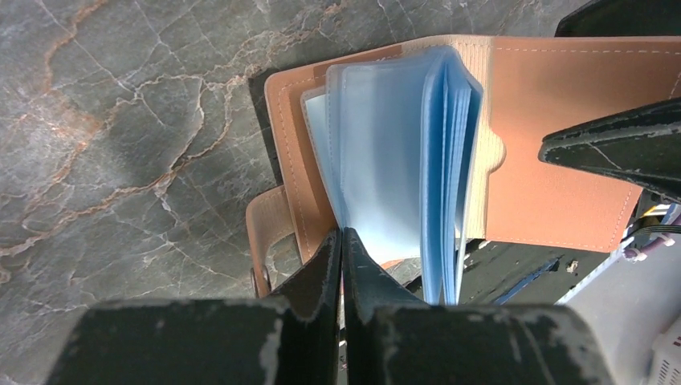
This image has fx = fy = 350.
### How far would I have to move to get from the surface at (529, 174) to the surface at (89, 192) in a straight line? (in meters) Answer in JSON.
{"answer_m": 0.169}

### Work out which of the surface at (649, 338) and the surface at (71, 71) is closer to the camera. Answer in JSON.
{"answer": "surface at (71, 71)"}

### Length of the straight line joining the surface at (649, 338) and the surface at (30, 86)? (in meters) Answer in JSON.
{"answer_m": 0.694}

